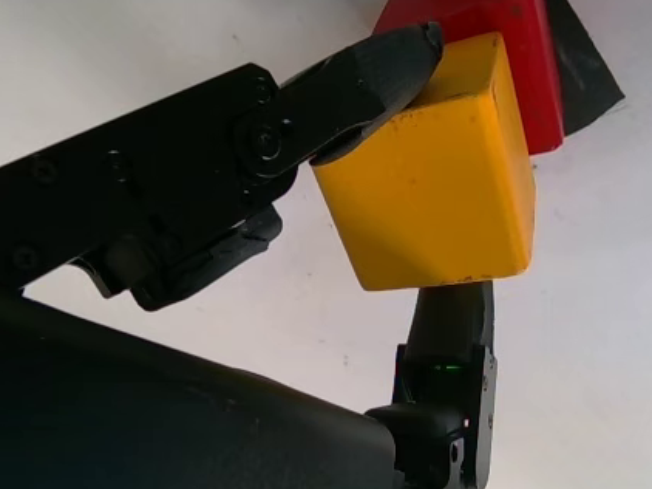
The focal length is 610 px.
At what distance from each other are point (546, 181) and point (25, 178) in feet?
0.679

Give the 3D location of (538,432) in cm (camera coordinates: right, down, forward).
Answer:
(12.0, 10.6, 33.3)

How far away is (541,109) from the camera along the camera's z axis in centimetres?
16.7

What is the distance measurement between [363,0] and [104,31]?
0.358ft

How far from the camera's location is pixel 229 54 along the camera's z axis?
0.246 meters

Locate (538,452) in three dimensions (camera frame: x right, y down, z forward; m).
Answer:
(0.123, 0.121, 0.342)

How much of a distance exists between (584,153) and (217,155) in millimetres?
182

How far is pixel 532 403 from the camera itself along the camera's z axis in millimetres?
320

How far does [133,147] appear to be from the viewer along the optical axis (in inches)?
3.22

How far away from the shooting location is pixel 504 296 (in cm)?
28.2

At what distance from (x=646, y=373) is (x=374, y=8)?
213 mm

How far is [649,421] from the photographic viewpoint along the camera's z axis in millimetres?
307

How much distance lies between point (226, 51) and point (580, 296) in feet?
0.608

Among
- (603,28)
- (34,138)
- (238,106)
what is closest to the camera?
(238,106)

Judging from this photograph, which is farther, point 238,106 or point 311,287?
point 311,287

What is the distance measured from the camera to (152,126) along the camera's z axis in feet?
0.274

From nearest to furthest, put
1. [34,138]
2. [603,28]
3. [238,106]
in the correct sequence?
[238,106] → [603,28] → [34,138]

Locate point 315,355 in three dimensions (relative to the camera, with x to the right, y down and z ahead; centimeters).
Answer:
(-0.6, 6.4, 35.1)

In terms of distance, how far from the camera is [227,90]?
0.090m

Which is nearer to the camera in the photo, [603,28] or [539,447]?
[603,28]

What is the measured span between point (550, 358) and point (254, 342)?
168 millimetres

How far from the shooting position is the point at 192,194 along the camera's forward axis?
0.087 metres
